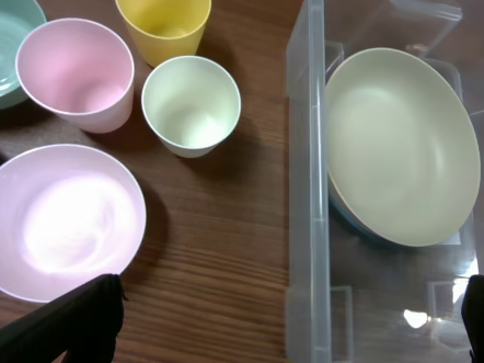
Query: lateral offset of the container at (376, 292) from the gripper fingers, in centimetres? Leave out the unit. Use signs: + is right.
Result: 8.6
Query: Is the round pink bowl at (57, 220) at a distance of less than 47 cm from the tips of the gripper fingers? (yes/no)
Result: Yes.
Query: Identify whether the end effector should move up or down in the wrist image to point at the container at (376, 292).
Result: down
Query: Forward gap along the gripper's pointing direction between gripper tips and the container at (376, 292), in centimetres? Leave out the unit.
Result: 21.3
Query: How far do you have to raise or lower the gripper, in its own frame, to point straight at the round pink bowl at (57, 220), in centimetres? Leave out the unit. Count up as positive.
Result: -10.4
